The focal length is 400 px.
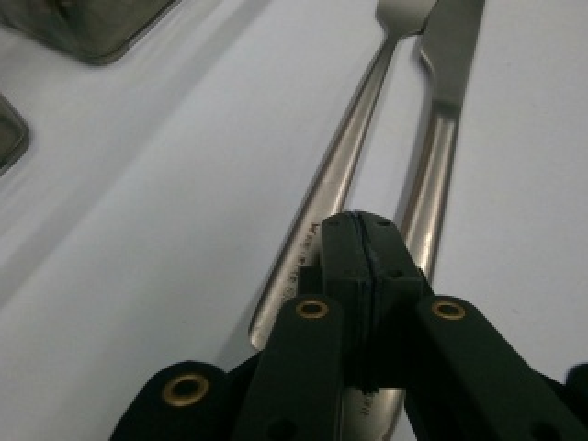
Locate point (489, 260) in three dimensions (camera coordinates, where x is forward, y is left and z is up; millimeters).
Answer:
(119, -61, -12)

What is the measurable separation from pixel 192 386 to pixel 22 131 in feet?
0.36

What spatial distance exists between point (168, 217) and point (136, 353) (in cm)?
4.0

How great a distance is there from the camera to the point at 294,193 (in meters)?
0.13

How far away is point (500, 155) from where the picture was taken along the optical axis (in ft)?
0.45

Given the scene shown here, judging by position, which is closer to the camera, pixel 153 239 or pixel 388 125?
pixel 153 239

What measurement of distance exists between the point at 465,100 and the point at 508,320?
83mm

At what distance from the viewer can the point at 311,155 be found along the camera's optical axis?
5.31 inches

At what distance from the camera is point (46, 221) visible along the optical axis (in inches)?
4.82

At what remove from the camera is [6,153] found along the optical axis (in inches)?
4.92

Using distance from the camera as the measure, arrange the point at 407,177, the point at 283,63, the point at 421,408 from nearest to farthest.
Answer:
1. the point at 421,408
2. the point at 407,177
3. the point at 283,63

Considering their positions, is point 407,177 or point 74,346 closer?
point 74,346

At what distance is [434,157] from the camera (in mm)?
134

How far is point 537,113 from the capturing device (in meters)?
0.14

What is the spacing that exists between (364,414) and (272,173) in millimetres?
77

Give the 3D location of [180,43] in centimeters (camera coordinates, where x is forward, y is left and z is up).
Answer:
(15.6, 4.3, 6.8)

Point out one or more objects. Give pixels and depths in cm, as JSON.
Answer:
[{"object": "fork handle", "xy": [335, 193], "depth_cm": 12.7}, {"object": "knife handle", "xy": [430, 184], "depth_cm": 13.0}]

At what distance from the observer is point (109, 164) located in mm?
131
